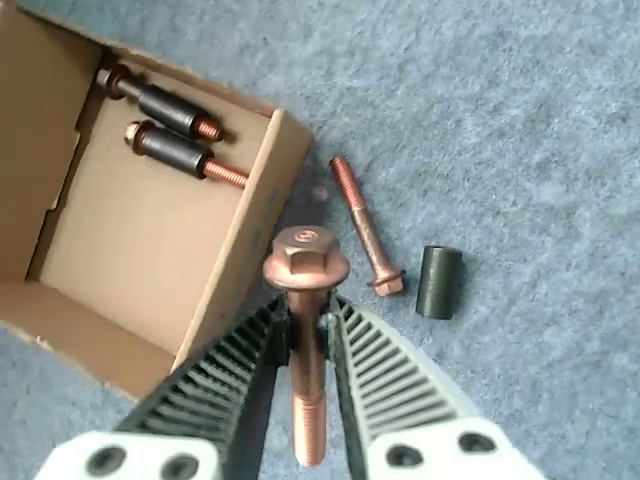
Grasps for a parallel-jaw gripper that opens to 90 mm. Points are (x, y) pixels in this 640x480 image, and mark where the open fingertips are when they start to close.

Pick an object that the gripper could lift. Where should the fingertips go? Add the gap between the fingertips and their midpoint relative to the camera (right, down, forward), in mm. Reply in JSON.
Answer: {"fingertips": [[431, 223], [444, 337]], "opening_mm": 56, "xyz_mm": [58, 21, 222]}

